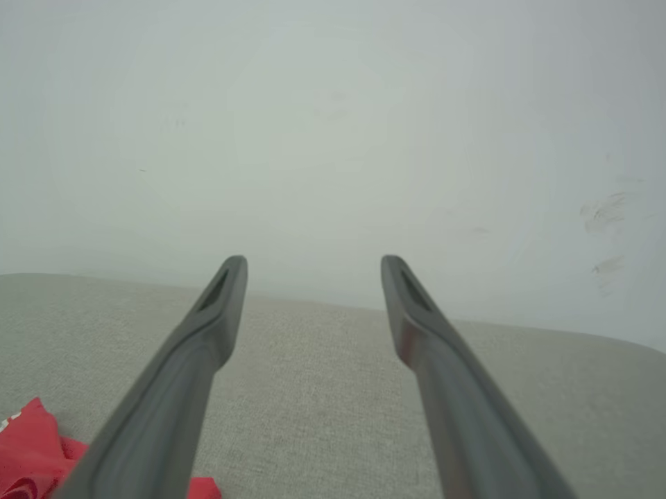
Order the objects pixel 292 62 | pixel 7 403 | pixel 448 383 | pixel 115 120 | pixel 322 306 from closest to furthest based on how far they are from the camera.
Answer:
pixel 448 383
pixel 7 403
pixel 322 306
pixel 292 62
pixel 115 120

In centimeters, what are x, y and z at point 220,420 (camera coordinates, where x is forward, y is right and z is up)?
(28.3, -9.6, -14.6)

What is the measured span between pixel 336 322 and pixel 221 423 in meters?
0.19

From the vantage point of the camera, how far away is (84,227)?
75.2cm

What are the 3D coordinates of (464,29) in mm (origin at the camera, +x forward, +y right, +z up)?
(497, 191, 322)

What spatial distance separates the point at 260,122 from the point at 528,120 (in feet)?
1.42

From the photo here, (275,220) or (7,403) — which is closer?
(7,403)

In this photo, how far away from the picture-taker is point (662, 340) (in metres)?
0.60

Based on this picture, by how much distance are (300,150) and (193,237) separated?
0.981 feet

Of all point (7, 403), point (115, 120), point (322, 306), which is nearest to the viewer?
point (7, 403)

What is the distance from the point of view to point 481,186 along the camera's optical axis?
0.57 metres

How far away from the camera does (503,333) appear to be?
1.415ft

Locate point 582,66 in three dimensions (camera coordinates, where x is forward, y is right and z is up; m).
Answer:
(0.488, 0.355, 0.261)

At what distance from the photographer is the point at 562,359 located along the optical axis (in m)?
0.39

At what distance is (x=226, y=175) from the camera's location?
641 mm

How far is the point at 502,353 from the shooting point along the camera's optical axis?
1.277 feet

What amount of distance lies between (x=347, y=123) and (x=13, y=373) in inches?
21.72

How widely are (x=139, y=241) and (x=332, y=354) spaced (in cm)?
58.1

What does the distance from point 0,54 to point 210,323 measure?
0.98m

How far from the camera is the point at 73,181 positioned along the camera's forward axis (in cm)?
71.6

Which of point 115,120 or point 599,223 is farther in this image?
point 115,120

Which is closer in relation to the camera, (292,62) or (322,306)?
(322,306)

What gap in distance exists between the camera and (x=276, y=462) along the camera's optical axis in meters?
0.25
